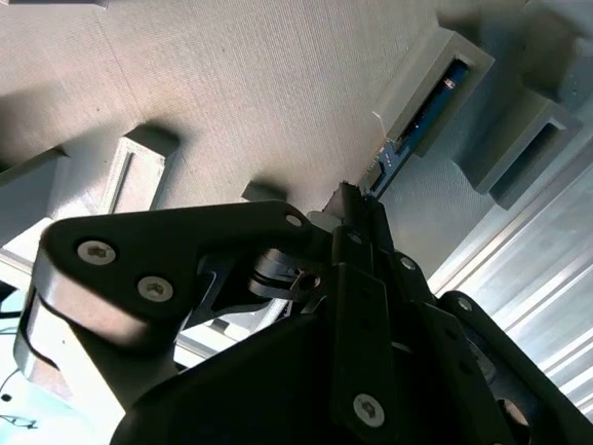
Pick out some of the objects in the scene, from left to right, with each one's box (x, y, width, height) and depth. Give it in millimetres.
1. gray plastic block: [0, 149, 68, 98]; 151 mm
2. gray plastic block: [98, 126, 82, 88]; 149 mm
3. gray plastic block: [241, 180, 46, 22]; 162 mm
4. gray plastic block: [373, 18, 122, 131]; 122 mm
5. gray plastic block: [459, 88, 123, 121]; 124 mm

